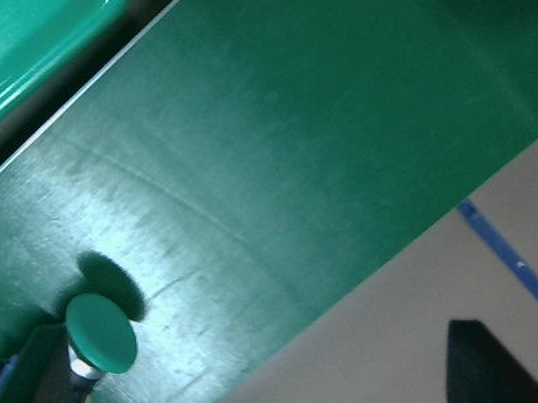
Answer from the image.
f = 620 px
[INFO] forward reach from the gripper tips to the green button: 0.110 m
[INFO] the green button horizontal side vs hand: left
